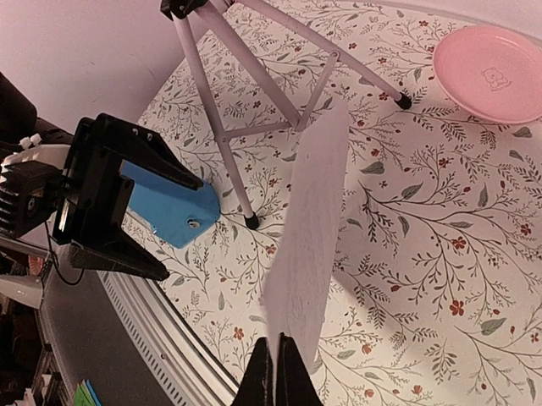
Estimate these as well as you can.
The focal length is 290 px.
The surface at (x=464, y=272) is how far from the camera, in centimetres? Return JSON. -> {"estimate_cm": 27.3}
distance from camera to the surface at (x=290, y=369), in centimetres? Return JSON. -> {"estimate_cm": 7.1}
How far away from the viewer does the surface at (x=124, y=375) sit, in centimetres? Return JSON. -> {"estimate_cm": 45.5}
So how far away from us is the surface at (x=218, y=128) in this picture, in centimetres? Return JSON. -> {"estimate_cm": 30.8}
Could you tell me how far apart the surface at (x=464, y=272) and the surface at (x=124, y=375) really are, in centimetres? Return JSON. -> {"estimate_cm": 61.0}
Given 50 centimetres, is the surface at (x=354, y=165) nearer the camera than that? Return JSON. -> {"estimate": true}
